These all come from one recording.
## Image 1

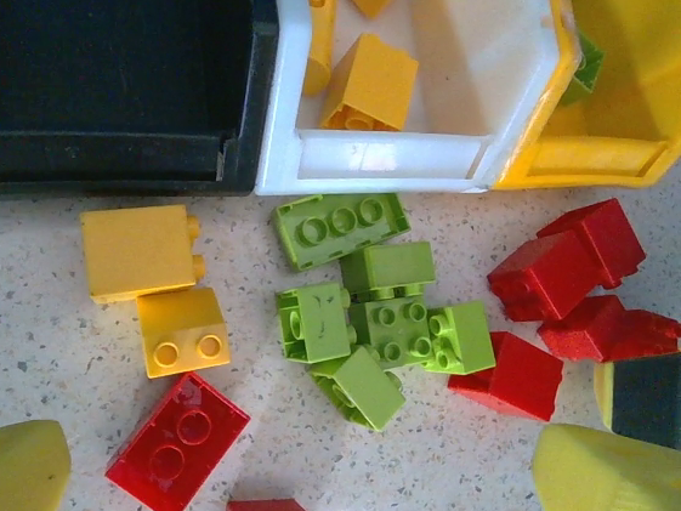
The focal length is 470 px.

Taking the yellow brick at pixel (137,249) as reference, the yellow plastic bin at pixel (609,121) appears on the right side in the photo.
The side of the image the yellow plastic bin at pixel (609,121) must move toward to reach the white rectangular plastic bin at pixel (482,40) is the left.
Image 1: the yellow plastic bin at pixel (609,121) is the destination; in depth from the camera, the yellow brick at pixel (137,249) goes farther
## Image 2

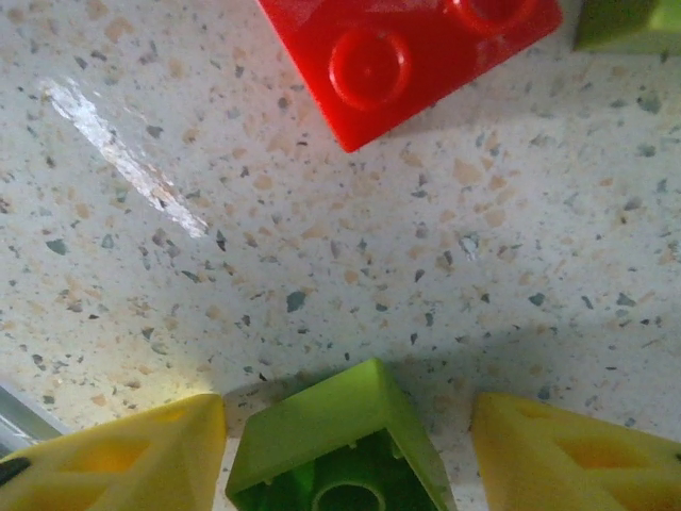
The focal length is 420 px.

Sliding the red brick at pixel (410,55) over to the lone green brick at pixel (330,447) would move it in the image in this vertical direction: down.
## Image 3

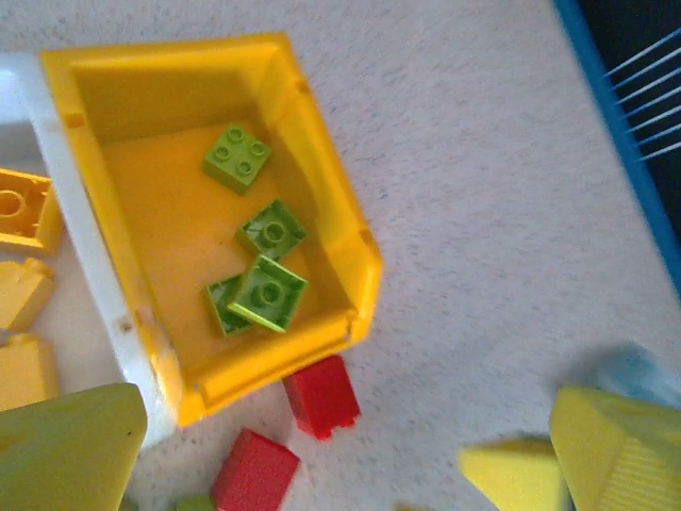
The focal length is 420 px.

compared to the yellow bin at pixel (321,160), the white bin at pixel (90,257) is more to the left in this shot.
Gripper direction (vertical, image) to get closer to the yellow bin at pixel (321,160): up.
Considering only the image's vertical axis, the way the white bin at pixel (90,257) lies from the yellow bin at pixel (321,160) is down.
